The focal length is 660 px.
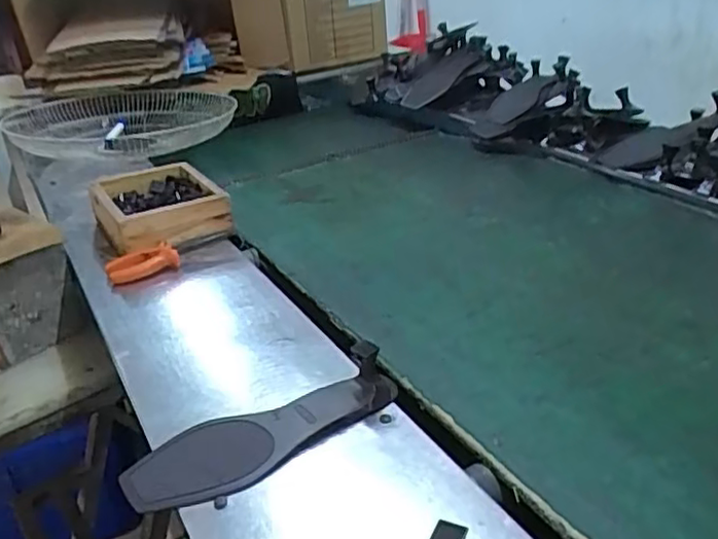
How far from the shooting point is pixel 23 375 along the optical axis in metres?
0.882

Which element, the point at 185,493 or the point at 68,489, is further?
the point at 68,489

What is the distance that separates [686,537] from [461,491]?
15.8 cm

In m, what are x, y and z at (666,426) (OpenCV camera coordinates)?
(0.260, 0.133, 0.557)

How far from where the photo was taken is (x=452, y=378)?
2.100ft

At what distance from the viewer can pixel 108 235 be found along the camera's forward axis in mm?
913

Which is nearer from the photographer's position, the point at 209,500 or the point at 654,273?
the point at 209,500

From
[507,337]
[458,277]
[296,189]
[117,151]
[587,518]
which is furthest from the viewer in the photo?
[117,151]

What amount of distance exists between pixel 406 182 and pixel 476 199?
0.172m

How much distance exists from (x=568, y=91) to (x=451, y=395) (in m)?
0.866

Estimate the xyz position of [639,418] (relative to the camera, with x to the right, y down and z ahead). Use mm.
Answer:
(241, 128, 566)

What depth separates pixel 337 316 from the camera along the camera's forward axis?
2.422ft

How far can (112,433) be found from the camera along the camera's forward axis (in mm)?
1162

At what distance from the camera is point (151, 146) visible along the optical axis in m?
1.363

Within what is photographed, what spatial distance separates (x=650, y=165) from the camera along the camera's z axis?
104.6 cm

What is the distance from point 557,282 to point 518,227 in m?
0.166

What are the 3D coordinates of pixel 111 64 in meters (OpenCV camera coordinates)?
(-0.665, -0.551, 1.768)

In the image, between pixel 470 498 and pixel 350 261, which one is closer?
pixel 470 498

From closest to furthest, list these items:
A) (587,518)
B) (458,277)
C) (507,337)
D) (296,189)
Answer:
(587,518) < (507,337) < (458,277) < (296,189)

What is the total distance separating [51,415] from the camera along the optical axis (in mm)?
839

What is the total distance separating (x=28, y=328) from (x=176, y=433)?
18.18 inches

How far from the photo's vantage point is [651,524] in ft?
1.544

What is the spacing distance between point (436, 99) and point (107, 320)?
3.089ft
